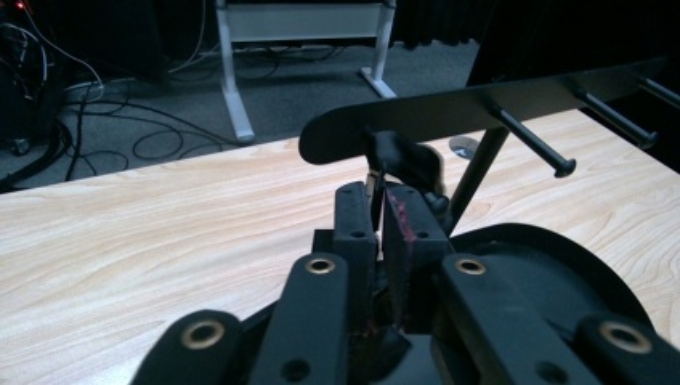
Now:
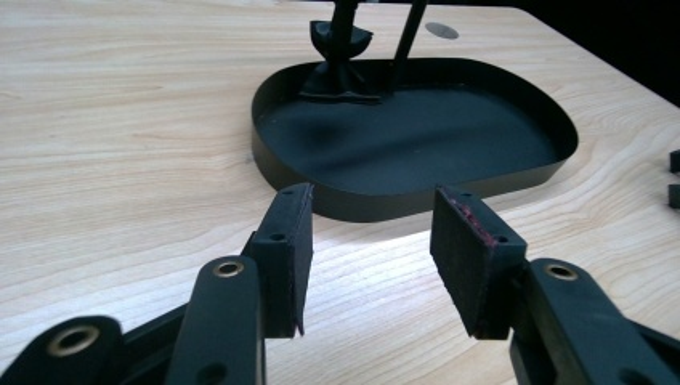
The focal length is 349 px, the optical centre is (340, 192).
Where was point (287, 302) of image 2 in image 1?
on the gripper
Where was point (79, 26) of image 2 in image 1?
[77, 234]
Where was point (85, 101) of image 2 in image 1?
[78, 367]
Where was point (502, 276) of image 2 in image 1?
on the gripper
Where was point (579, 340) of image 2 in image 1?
on the gripper
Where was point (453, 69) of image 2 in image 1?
[489, 233]
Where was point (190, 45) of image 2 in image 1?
[194, 239]
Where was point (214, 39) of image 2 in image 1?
[220, 222]
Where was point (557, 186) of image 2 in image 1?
out of view
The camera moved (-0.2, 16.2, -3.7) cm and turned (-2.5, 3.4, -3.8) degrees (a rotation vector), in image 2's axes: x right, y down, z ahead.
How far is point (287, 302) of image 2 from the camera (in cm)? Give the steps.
In image 1: it moves with the camera, so can't triangulate
Estimated depth ~ 7.7 cm
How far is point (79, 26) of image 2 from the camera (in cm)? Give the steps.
In image 1: (77, 234)
Lens distortion: small
Without the rotation = (77, 234) rotated by (2.5, -3.4, 3.8) degrees = (42, 201)
Disparity in y = 201 - 26 = 175 px
Pixels from centre = 201 - 192 = 9 px
Depth = (focal length * move down - pixels from centre * move ahead) / disparity = (349 * 16.2 - 9 * (-3.7)) / 175 = (5653.8 - (-33.3)) / 175 = 5687.1 / 175 = 32.5 cm
